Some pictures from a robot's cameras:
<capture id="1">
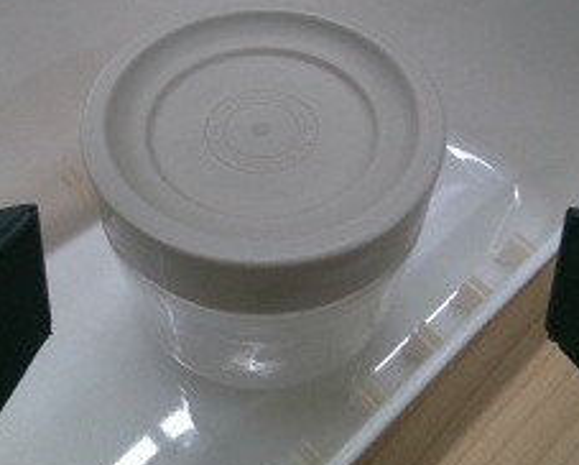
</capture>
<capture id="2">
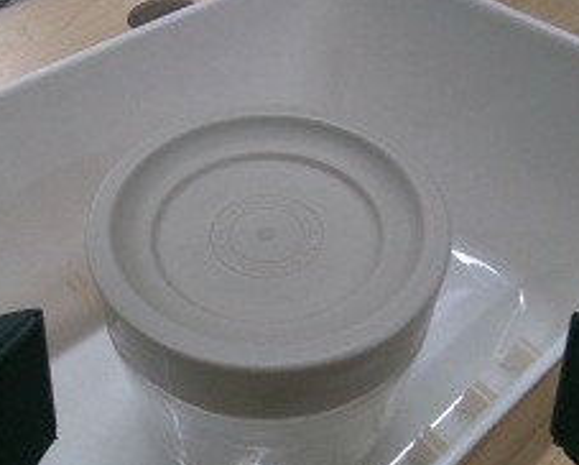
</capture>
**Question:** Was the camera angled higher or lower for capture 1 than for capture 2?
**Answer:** lower

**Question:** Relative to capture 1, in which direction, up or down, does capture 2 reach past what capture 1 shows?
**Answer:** up

